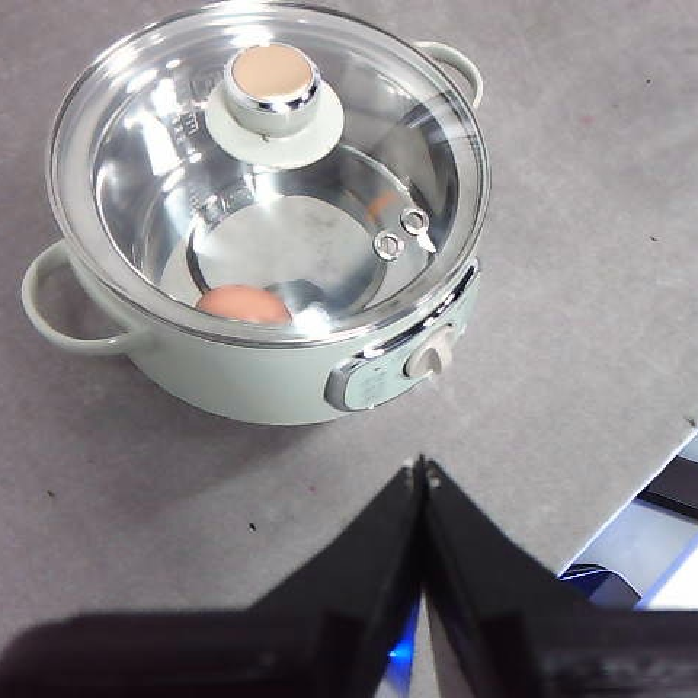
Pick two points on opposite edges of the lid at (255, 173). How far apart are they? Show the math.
Real size ~ 24.1 cm
Opposite edges: (48, 173), (486, 173)
Apparent size = 486 - 48 = 438 px
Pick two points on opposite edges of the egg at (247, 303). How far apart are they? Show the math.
Real size ~ 5.0 cm
Opposite edges: (204, 295), (288, 312)
Apparent size = sqrt((288 - 204)**2 + (312 - 295)**2) = 86 px
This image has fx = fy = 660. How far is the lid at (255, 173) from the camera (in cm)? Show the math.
Depth = focal length * real size / apparent size = 660 * 24.1 / 438 = 36.3 cm
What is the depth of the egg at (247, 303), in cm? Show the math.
Depth = focal length * real size / apparent size = 660 * 5.0 / 86 = 38.4 cm
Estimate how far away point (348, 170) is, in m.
0.453
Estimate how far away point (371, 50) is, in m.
0.416
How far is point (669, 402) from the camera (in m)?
0.499
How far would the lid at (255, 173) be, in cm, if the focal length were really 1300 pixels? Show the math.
Depth = focal length * real size / apparent size = 1300 * 24.1 / 438 = 71.5 cm
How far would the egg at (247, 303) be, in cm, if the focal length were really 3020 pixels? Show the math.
Depth = focal length * real size / apparent size = 3020 * 5.0 / 86 = 175.6 cm
